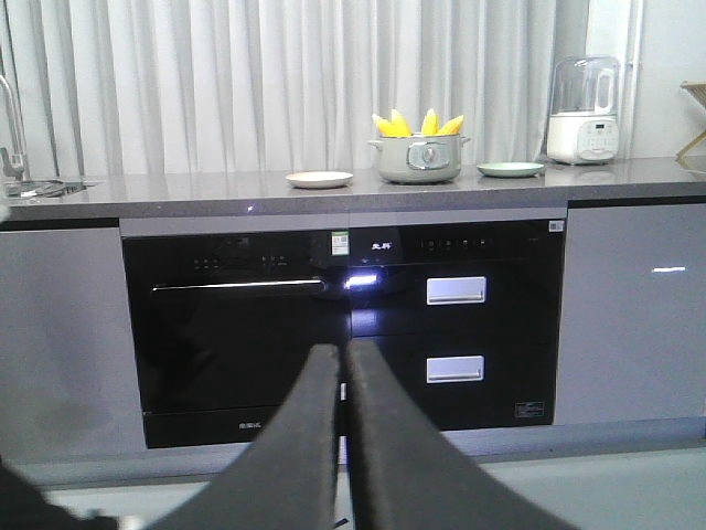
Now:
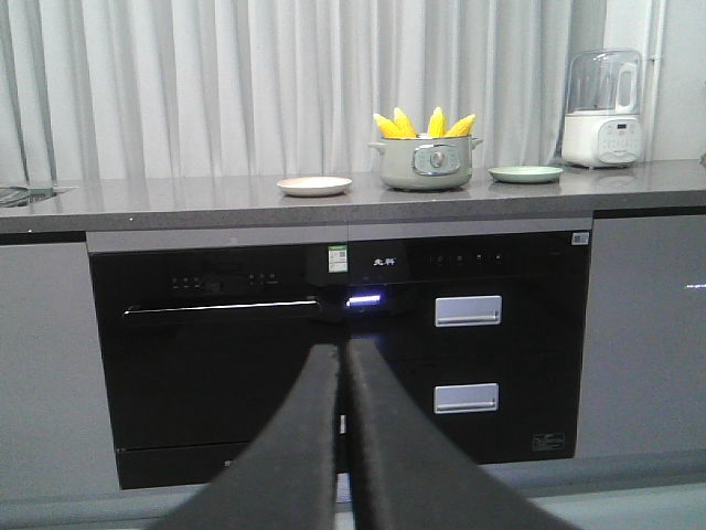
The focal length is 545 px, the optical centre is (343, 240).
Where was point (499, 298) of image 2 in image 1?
[483, 279]
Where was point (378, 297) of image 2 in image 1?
[375, 278]
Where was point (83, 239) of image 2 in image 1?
[116, 224]
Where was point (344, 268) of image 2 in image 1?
[346, 252]
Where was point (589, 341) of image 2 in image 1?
[565, 318]
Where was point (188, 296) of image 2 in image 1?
[207, 275]
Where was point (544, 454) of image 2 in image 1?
[525, 421]
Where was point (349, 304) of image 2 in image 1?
[349, 283]
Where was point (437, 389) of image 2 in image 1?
[428, 360]
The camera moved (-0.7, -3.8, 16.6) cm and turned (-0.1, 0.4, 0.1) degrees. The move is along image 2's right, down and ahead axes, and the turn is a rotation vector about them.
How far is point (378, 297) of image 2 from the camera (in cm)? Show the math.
Same point in image 1: (375, 278)
Lens distortion: small
With the camera's turn undone = (375, 278) rotated by (0.1, -0.4, -0.1) degrees = (371, 277)
Parallax in y = 277 - 297 = -20 px
Pixels from centre = 277 - 240 = 37 px
Depth = (focal length * move down - pixels from centre * move ahead) / parallax = (545 * (-3.8) - 37 * 16.6) / (-20) = (-2071 - 614.2) / (-20) = -2685.2 / (-20) = 134.3 cm
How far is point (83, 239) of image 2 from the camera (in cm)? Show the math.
Same point in image 1: (116, 224)
Lens distortion: small
With the camera's turn undone = (116, 224) rotated by (0.1, -0.4, -0.1) degrees = (111, 223)
Parallax in x = 111 - 83 = 28 px
Pixels from centre = 111 - 343 = -232 px
Depth = (focal length * move right - pixels from centre * move ahead) / parallax = (545 * (-0.7) - (-232) * 16.6) / 28 = (-381.5 - (-3851.2)) / 28 = 3469.7 / 28 = 123.9 cm
